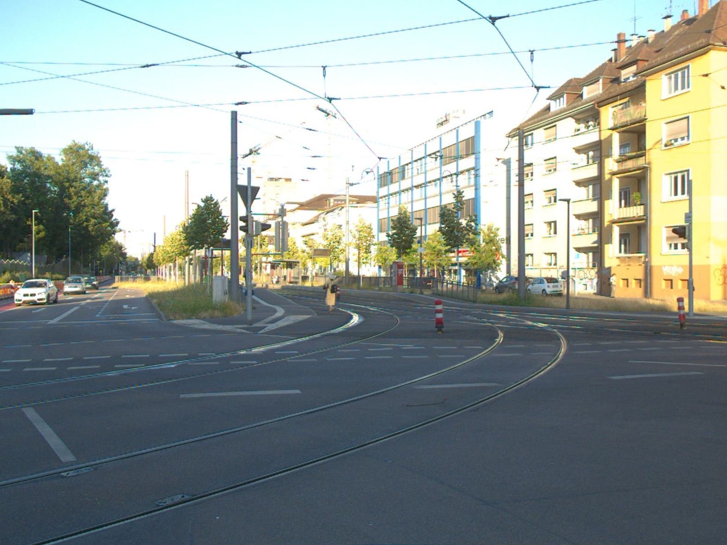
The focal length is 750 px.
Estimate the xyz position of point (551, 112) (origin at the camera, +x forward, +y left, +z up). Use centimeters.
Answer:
(6883, -1728, 1404)

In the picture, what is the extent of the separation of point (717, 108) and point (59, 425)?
154 ft

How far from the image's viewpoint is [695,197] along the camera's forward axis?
4714cm

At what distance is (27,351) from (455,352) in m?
9.17

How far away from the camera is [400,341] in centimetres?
1653

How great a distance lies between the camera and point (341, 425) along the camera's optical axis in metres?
7.66

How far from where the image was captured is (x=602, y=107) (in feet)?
200

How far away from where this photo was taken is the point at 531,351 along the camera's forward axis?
567 inches

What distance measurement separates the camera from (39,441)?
22.9ft

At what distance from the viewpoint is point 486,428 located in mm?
7343

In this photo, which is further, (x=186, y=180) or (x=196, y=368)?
(x=186, y=180)

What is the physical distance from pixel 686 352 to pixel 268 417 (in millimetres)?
9285

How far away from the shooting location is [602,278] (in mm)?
60795

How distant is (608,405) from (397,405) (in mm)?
2425

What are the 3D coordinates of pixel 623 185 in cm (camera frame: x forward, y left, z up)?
(5821, -2027, 647)

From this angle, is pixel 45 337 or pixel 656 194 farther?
pixel 656 194

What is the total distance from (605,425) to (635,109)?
49945mm

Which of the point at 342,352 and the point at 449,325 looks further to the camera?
the point at 449,325

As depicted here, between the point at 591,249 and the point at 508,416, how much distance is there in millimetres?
59181

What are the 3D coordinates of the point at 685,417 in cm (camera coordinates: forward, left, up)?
(781, -336, -144)

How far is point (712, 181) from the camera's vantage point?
45.9 m

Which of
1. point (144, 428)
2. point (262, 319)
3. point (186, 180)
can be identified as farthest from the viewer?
point (186, 180)

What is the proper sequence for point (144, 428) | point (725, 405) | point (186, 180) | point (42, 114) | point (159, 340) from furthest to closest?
point (186, 180), point (42, 114), point (159, 340), point (725, 405), point (144, 428)
